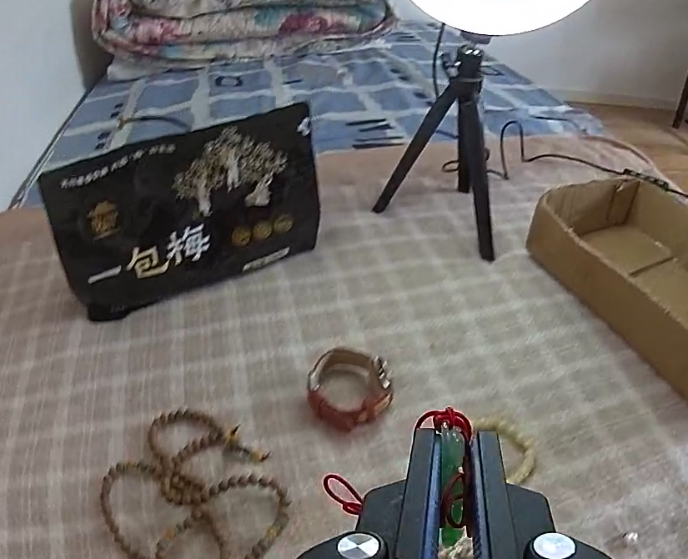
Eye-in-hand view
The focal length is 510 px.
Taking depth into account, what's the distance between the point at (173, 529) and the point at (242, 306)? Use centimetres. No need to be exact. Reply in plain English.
Around 20 centimeters, point to point.
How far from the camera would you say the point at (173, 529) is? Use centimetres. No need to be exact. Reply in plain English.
It's about 28 centimeters away.
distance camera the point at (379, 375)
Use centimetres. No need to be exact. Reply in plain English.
Close to 35 centimeters.
